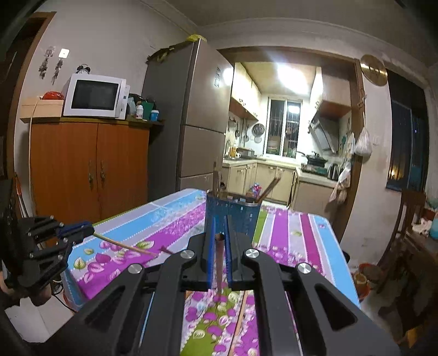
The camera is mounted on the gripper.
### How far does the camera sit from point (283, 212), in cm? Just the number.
74.8

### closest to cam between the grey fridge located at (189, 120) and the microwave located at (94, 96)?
microwave

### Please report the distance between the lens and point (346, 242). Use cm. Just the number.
123.3

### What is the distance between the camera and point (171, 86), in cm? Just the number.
106.9

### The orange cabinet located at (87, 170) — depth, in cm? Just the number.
71.1

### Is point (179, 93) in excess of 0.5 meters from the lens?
yes

